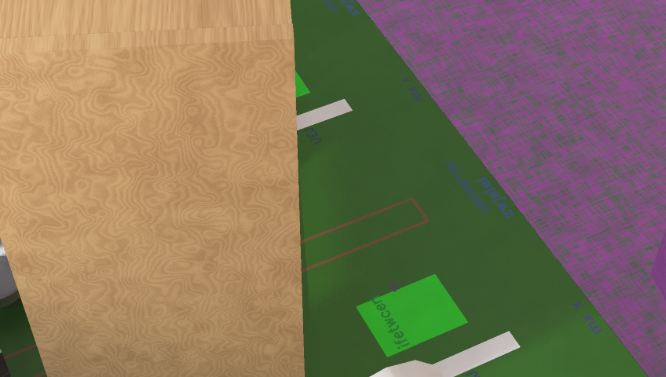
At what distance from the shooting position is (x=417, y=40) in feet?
8.78

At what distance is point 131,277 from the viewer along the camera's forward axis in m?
0.89

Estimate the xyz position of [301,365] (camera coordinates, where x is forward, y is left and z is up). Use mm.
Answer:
(997, 26, -146)

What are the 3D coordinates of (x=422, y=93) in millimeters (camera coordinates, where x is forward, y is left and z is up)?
(1413, -104, 112)

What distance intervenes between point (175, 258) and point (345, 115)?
0.55 m

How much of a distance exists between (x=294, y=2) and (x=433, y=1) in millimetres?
1289

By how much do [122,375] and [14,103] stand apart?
0.32m

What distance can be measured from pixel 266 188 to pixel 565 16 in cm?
202.6

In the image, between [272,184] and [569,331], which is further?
[569,331]

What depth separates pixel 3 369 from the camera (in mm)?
1059

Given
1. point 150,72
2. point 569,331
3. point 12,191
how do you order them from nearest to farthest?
point 150,72 < point 12,191 < point 569,331

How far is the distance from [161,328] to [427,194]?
452 millimetres

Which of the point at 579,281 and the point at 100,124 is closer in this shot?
the point at 100,124

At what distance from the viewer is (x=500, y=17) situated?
272.4 centimetres

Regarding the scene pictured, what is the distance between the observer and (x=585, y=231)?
2325 millimetres

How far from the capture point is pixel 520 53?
8.686ft

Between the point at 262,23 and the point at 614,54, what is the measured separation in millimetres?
2035

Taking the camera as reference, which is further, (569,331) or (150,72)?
(569,331)

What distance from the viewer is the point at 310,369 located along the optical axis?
1.17m

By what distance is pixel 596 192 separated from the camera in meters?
2.39

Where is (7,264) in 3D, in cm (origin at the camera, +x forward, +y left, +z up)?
(124.5, 33.6, -7.8)

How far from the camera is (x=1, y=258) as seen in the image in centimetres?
125.0

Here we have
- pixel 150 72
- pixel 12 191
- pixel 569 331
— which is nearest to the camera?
pixel 150 72
